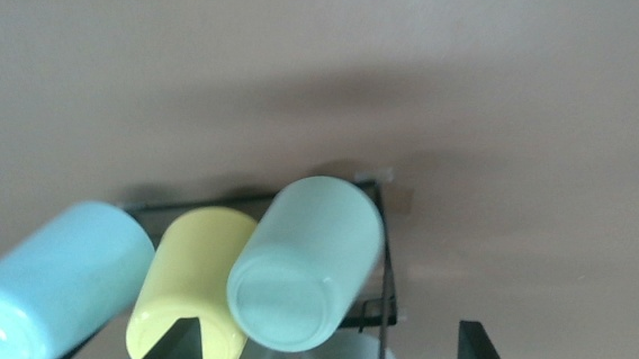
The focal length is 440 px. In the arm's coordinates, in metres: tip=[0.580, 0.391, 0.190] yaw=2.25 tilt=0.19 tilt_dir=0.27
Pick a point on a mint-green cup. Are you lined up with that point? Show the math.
Mint-green cup: at (304, 262)
Spot straight below the gripper: (348, 256)
Gap right in the picture ≈ -0.019 m
Gap up in the picture ≈ 0.007 m
Picture right, in the arm's axes = (cos(yaw), sin(yaw)) = (cos(2.25), sin(2.25)) = (-0.628, 0.778)
Picture up, in the arm's axes = (-sin(yaw), cos(yaw)) = (-0.778, -0.628)
Move = gap right · picture right + gap up · picture up = -0.019 · (-0.628, 0.778) + 0.007 · (-0.778, -0.628) = (0.006, -0.019) m
Target = tip + move = (0.580, 0.391) + (0.006, -0.019) = (0.586, 0.372) m
Distance to move = √(0.006² + (-0.019)²) = 0.01992 m
Lined up (within 0.02 m)? 0.01992 < 0.02, so yes
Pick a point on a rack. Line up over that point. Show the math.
Rack: at (388, 283)
Spot straight below the gripper: (348, 256)
Gap right in the picture ≈ 0.019 m
Gap up in the picture ≈ -0.088 m
Picture right, in the arm's axes = (cos(yaw), sin(yaw)) = (cos(2.25), sin(2.25)) = (-0.628, 0.778)
Picture up, in the arm's axes = (-sin(yaw), cos(yaw)) = (-0.778, -0.628)
Move = gap right · picture right + gap up · picture up = 0.019 · (-0.628, 0.778) + (-0.088) · (-0.778, -0.628) = (0.057, 0.070) m
Target = tip + move = (0.580, 0.391) + (0.057, 0.070) = (0.637, 0.461) m
Distance to move = √(0.057² + 0.070²) = 0.090 m
Already lined up (within 0.02 m)? 0.090 ≥ 0.02, so no
